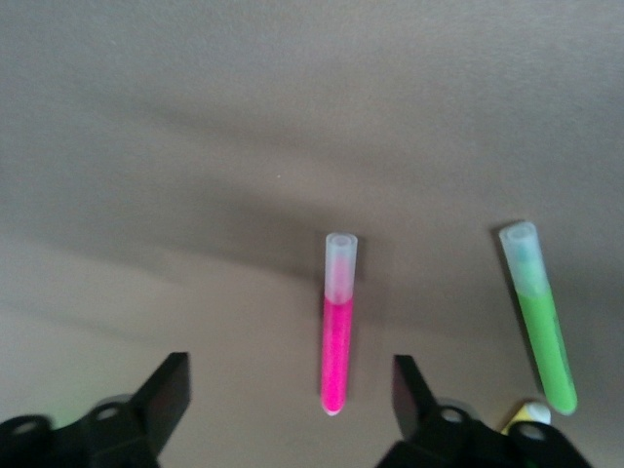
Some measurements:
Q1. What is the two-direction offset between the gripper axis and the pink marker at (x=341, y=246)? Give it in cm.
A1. right by 2.4cm; up by 5.6cm

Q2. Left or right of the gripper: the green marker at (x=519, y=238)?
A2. right

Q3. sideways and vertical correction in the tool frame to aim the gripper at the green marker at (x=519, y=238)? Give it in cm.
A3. right by 10.5cm; up by 6.1cm

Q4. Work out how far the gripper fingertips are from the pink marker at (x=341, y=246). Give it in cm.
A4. 6.7cm

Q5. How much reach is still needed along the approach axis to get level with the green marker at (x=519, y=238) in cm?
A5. 1.6cm

